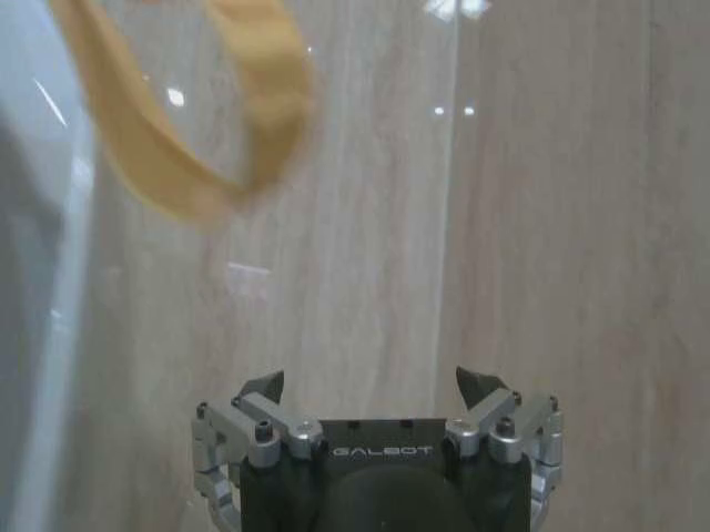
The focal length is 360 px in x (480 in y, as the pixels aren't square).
- how much further back is point (342, 115) compared to point (698, 169)
Measure in inches. No need to be exact.
- Point (342, 115) is more remote from the camera than point (698, 169) by 5 inches.
- Depth of the strap at (183, 111) from the viewer in inches? No need to be exact.
- In camera coordinates, the strap at (183, 111) has a depth of 12 inches.
- I'm checking: point (368, 242) further than 10 inches from the camera? Reply YES or NO.
- YES
- Estimate how far from the lens point (668, 449) is. Measure in inches. No need to be exact.
- The z-distance from the camera to point (668, 449) is 8 inches.
- What's the range from the camera to point (307, 339) in inches? No need to be exact.
- The distance from the camera to point (307, 339) is 12 inches.
- Work out how far point (303, 348) is from the camera's viewpoint. Measure in inches. No need to be exact.
- In this image, the depth of point (303, 348) is roughly 12 inches.
- Need depth of point (405, 150) from the camera. Measure in inches. No need to be exact.
- The camera sees point (405, 150) at a depth of 14 inches.
- Between the strap at (183, 111) and point (368, 242), how far is it in inches? No need to be exact.
- A straight line from point (368, 242) to the strap at (183, 111) would be 7 inches long.
